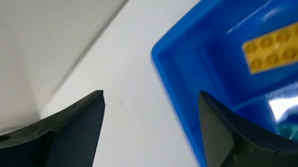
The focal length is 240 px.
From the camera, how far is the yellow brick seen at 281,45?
Looks like 217 millimetres.
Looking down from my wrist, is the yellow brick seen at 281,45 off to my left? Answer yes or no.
no
